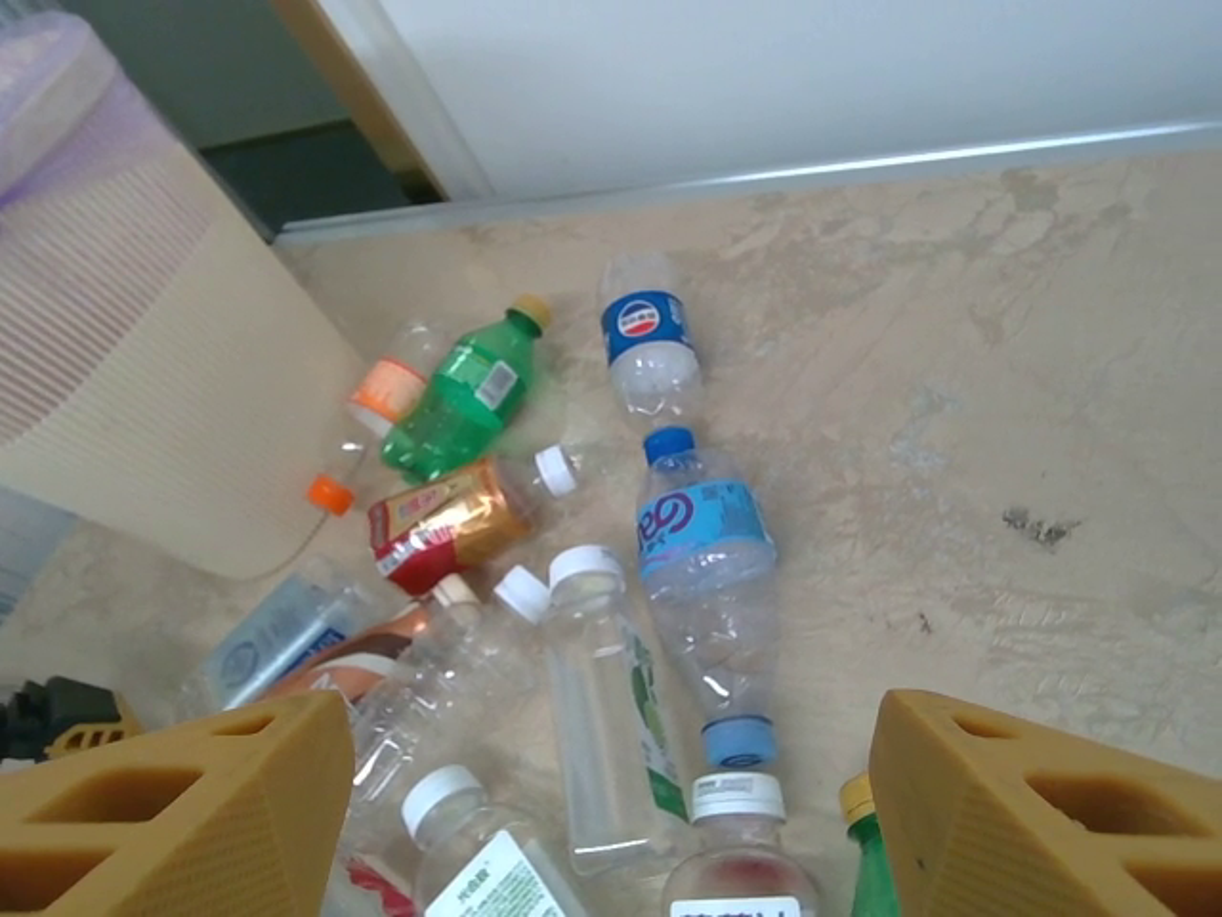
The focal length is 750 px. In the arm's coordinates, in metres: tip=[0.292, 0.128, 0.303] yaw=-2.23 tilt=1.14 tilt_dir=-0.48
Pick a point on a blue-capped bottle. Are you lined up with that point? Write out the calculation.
Blue-capped bottle: at (652, 358)
Where the gripper would land if lowered vertically: below the picture
Gap right in the picture ≈ -0.066 m
Gap up in the picture ≈ 0.294 m
Picture right, in the arm's axes = (cos(yaw), sin(yaw)) = (cos(-2.23), sin(-2.23)) = (-0.612, -0.790)
Picture up, in the arm's axes = (-sin(yaw), cos(yaw)) = (0.790, -0.612)
Move = gap right × picture right + gap up × picture up = -0.066 × (-0.612, -0.790) + 0.294 × (0.790, -0.612) = (0.273, -0.128) m
New position = tip + move = (0.292, 0.128) + (0.273, -0.128) = (0.565, 0.000) m
Length of the move = √(0.273² + (-0.128)²) = 0.302 m
Lined up (within 0.02 m)? 0.302 ≥ 0.02, so no
